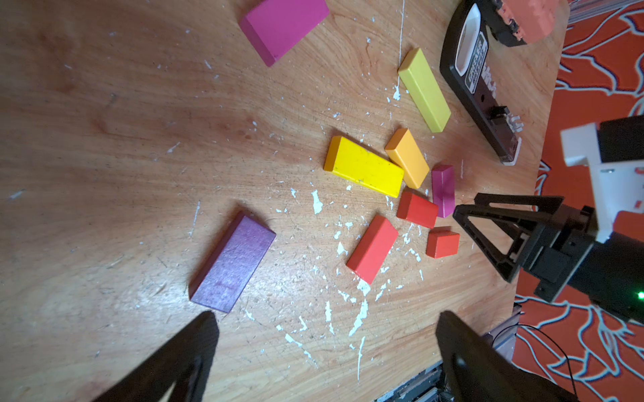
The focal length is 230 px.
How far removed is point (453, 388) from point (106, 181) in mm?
184

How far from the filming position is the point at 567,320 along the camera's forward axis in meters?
0.547

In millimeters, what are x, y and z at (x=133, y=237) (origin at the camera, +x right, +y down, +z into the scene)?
(-111, 23, 130)

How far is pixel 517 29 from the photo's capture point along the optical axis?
30.9 centimetres

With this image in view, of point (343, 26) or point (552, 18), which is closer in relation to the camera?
point (343, 26)

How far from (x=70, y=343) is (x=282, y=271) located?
0.403 ft

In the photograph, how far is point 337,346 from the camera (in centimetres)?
23.5

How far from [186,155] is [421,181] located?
22.9cm

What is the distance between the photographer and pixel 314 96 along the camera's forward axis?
0.184 metres

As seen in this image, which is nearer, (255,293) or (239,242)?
(239,242)

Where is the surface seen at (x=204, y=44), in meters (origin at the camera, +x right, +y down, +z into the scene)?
(-0.074, -0.086, 0.138)

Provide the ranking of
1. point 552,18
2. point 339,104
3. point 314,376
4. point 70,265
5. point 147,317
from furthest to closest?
point 552,18
point 314,376
point 339,104
point 147,317
point 70,265

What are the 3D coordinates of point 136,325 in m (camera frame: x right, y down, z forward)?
(-0.115, 0.074, 0.136)

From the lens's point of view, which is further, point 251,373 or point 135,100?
point 251,373

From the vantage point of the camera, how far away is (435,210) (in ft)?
0.917

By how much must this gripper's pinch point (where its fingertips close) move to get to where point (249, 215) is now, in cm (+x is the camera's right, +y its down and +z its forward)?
(-5.6, -3.6, 7.1)

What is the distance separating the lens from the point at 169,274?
14.3 centimetres

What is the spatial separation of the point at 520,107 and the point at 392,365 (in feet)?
1.589

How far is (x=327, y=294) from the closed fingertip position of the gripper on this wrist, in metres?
0.129

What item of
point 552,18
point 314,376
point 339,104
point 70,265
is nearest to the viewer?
point 70,265

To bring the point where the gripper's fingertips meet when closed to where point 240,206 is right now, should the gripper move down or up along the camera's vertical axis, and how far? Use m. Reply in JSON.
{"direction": "up", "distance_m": 0.042}

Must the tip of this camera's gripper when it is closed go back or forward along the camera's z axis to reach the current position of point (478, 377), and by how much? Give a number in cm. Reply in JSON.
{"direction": "back", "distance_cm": 2.7}

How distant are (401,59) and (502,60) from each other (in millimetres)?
258

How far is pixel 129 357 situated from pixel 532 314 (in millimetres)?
837

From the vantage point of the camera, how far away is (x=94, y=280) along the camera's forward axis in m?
0.123

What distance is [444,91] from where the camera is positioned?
0.286 meters

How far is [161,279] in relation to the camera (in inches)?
5.54
